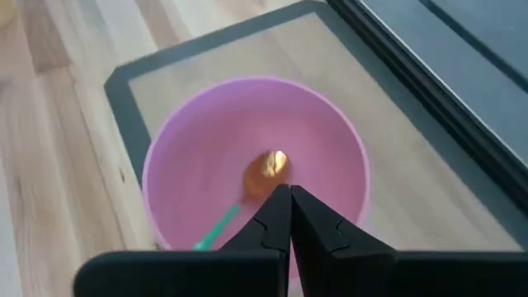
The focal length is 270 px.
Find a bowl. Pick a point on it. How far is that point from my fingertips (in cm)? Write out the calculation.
Where the fingertips would meet: at (290, 196), depth ~ 10.9 cm
Bowl: at (257, 115), depth ~ 21.8 cm
Ahead = object depth - fingertip depth = 21.8 - 10.9 = 10.9 cm
Right of the fingertips ~ -1.6 cm
Down from the fingertips ~ -4.7 cm
Straight-line distance = sqrt(ahead**2 + right**2 + down**2) = sqrt(10.9**2 + (-1.6)**2 + (-4.7)**2) = 12.0 cm
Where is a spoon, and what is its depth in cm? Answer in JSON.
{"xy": [266, 172], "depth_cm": 22.4}
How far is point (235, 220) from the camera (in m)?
0.221
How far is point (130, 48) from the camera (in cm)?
31.4
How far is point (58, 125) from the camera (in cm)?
26.8
